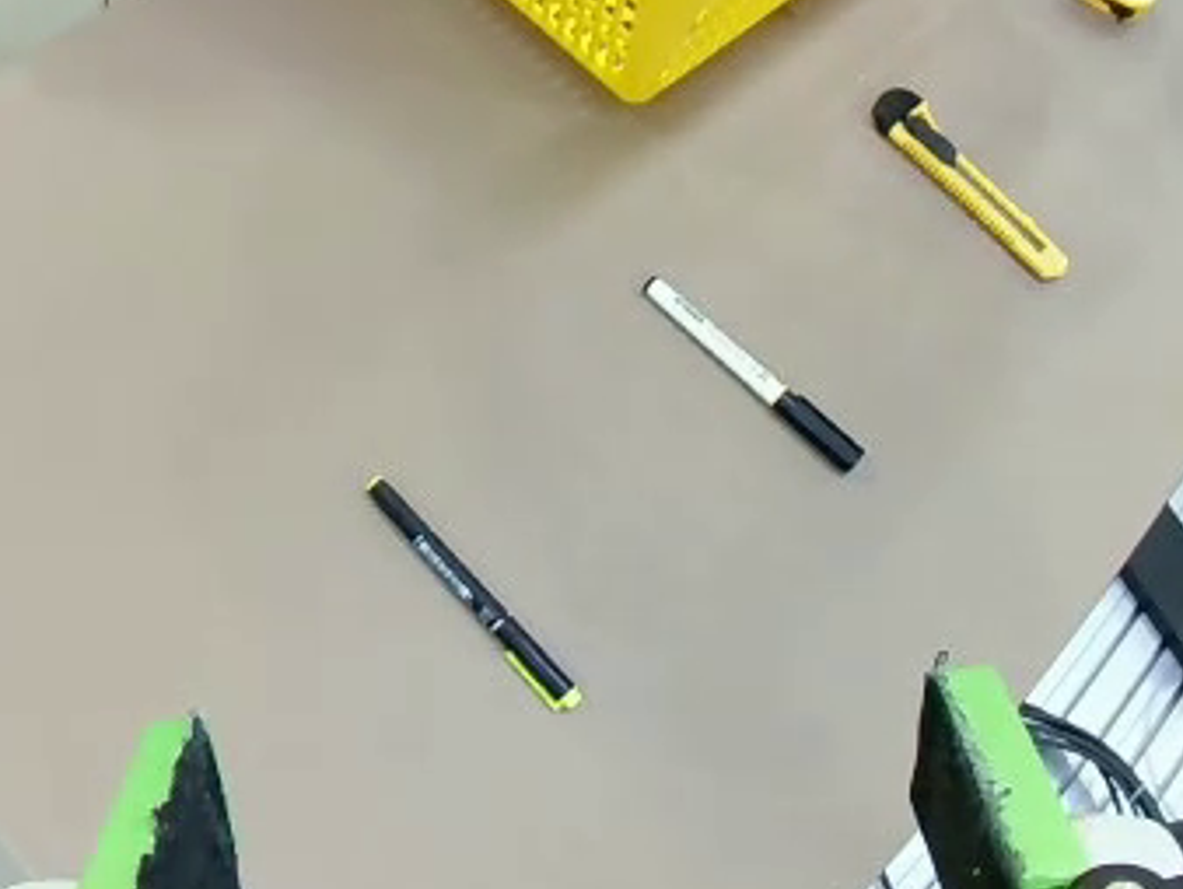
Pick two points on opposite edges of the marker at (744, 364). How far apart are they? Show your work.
Real span ≈ 13.7 cm
Edge pixels: (650, 280), (856, 464)
Span in pixels = sqrt((856 - 650)^2 + (464 - 280)^2) = 276 px
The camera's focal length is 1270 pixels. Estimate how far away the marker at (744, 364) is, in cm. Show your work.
Depth = focal length * real span / span in pixels = 1270 * 13.7 / 276 = 63.0 cm
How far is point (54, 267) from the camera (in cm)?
60.0
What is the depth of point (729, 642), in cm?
55.5
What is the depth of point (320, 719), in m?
0.518
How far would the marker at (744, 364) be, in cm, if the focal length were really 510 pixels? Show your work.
Depth = focal length * real span / span in pixels = 510 * 13.7 / 276 = 25.3 cm
